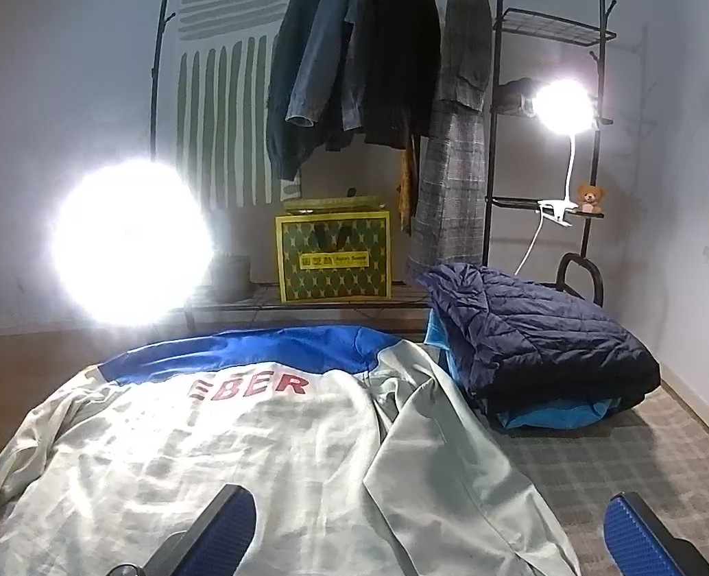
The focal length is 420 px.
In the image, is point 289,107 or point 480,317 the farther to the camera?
point 289,107

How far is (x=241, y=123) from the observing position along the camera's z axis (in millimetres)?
1214

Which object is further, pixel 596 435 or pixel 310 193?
pixel 310 193

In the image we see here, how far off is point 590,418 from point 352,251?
867mm

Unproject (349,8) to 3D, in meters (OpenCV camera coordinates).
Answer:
(-0.045, -0.701, 0.888)

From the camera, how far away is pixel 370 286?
1276mm

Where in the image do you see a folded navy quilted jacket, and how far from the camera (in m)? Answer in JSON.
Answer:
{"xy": [546, 336], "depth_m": 0.534}

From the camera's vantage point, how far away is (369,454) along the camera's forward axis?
47.1 cm

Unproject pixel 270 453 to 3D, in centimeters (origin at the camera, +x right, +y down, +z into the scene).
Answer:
(-11.0, 20.0, 49.1)

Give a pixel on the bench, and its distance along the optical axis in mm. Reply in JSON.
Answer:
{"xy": [663, 473], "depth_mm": 407}

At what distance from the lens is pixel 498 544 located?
33.4 cm

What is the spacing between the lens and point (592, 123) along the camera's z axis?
103.9 centimetres

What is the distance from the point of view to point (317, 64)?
0.915 metres

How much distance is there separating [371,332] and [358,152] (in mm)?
865

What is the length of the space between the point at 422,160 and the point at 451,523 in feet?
3.270

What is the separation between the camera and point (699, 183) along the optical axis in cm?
103.5

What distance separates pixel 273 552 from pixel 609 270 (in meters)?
1.799

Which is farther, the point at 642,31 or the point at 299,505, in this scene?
the point at 642,31

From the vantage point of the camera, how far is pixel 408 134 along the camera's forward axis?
99.7 cm
